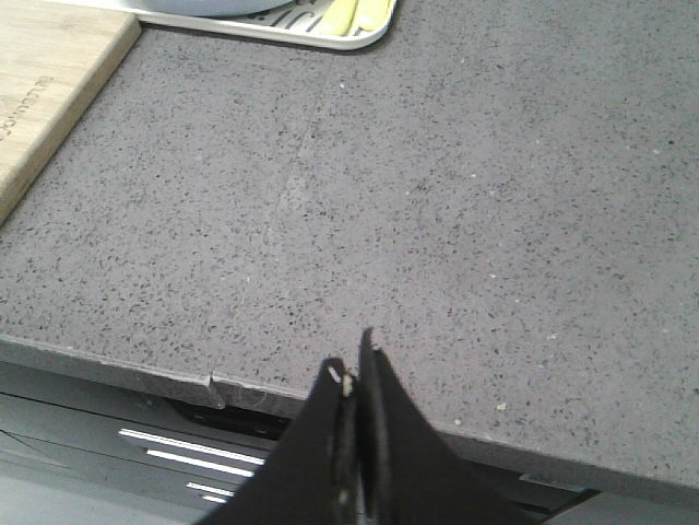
How much distance separates the camera from the spot at column 18, row 42? Round it. Write numbers in words.
Sixteen inches.
the spot at column 628, row 242 vs the spot at column 411, row 486, which is further away
The spot at column 628, row 242.
Which is further off, the spot at column 563, row 94 or the spot at column 590, row 243?
The spot at column 563, row 94.
What distance separates the spot at column 482, row 457 from the camera? Round it. Write numbers in words.
Ten inches.
In this picture, how far from the camera is the spot at column 530, row 442? Round it. Write numbers in words.
Ten inches.
I want to know how far the spot at column 411, row 486 is from the spot at column 530, row 442. Round it. Write numbers in words.
Eight inches.
